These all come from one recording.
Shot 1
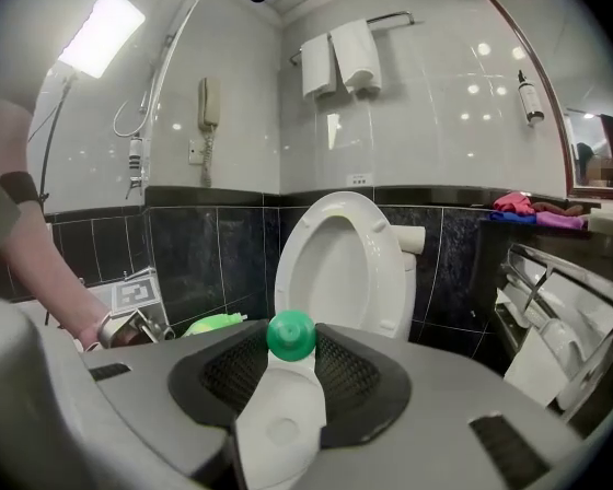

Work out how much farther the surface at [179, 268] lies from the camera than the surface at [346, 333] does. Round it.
14 inches
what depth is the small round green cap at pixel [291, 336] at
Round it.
4 inches
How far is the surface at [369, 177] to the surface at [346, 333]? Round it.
23 inches
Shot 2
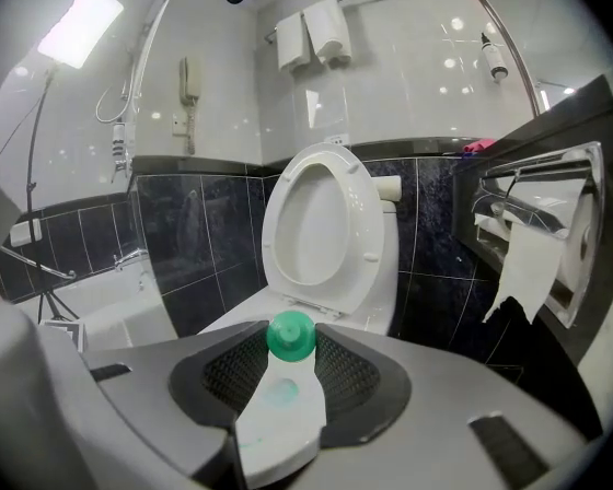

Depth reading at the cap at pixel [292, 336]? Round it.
4 inches
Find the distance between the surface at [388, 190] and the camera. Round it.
19 inches
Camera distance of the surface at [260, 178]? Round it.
31 inches
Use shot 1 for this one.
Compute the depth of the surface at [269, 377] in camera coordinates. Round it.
17 inches
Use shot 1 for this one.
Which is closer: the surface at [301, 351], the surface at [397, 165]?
The surface at [301, 351]
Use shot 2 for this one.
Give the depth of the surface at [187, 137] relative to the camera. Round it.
17 inches
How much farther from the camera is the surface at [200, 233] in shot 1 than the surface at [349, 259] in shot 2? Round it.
6 inches
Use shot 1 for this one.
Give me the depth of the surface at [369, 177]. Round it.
22 inches
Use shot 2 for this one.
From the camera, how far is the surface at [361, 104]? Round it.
19 inches
